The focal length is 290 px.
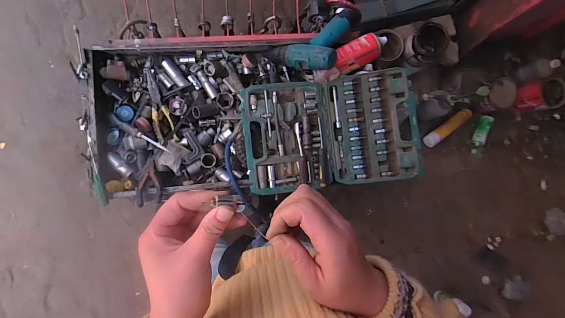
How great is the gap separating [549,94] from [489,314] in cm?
117.3

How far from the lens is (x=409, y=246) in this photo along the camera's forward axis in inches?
59.52

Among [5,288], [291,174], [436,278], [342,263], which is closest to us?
[342,263]

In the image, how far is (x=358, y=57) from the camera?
67.8 centimetres

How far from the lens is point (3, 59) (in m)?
1.305

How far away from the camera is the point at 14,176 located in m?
1.290

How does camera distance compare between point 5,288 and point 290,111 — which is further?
point 5,288

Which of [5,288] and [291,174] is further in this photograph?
[5,288]

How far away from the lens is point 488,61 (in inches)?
53.30

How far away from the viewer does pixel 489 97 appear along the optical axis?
131.7 cm

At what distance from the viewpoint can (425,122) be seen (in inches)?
53.67

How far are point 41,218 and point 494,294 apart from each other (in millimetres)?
2287

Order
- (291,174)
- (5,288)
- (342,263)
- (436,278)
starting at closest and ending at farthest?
(342,263)
(291,174)
(5,288)
(436,278)

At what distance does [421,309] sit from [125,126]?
662 millimetres

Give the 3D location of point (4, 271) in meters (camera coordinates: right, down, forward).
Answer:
(-1.168, 0.473, 1.232)

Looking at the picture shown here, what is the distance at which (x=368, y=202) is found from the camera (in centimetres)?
144.8

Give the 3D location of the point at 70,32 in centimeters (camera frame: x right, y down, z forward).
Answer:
(-97.5, -58.2, 134.6)

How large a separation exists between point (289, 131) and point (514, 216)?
5.104ft

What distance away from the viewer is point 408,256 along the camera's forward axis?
59.56 inches

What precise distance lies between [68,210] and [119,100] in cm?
102.3

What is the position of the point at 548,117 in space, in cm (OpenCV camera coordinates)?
(133.1, -21.0, 146.9)

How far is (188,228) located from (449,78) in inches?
57.91

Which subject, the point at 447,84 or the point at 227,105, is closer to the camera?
the point at 227,105
